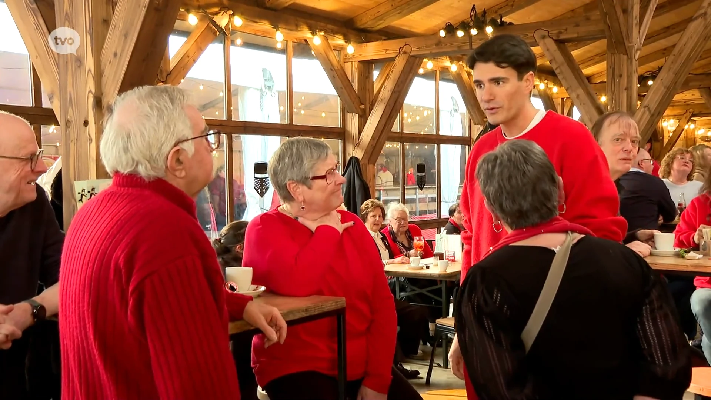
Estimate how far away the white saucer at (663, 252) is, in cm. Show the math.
Endpoints: (650, 252), (679, 252)
Physical size ≈ 15.3 cm
Apparent size = 679 − 650 = 29 px
Focal length ≈ 590 px
Depth = focal length × physical size / apparent size = 590 × 15.3 / 29 = 311.3 cm
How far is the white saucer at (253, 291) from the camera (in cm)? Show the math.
Endpoints: (237, 292), (265, 288)
Physical size ≈ 9.3 cm
Apparent size = √((265 − 237)² + (292 − 288)²) = 28 px
Depth = focal length × physical size / apparent size = 590 × 9.3 / 28 = 196.0 cm
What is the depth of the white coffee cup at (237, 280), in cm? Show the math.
Endpoints: (225, 279), (252, 279)
Physical size ≈ 8.6 cm
Apparent size = 252 − 225 = 27 px
Depth = focal length × physical size / apparent size = 590 × 8.6 / 27 = 187.9 cm
